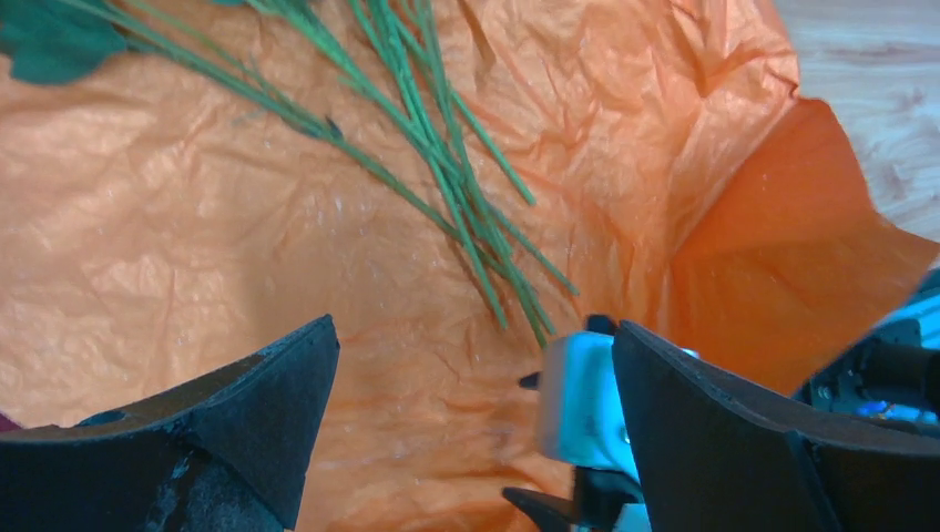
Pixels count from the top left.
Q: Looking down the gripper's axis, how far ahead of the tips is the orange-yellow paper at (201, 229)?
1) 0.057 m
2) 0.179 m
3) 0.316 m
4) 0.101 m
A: 4) 0.101 m
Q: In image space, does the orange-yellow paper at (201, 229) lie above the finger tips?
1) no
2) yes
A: 2) yes
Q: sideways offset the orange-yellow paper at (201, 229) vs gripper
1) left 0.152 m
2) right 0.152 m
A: 1) left 0.152 m
